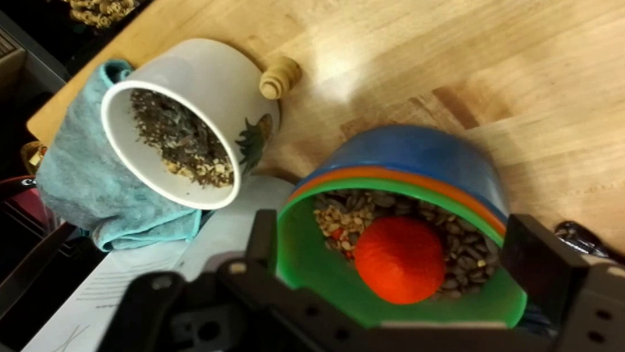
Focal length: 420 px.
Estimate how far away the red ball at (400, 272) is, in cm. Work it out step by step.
Physical size ≈ 4.3 cm
Edges: (394, 216), (404, 304)
Apparent size = √((404 − 394)² + (304 − 216)²) = 89 px
Depth = focal length × physical size ÷ apparent size = 420 × 4.3 ÷ 89 = 20.3 cm
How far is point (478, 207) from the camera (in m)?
0.16
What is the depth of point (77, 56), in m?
0.66
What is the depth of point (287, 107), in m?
0.24
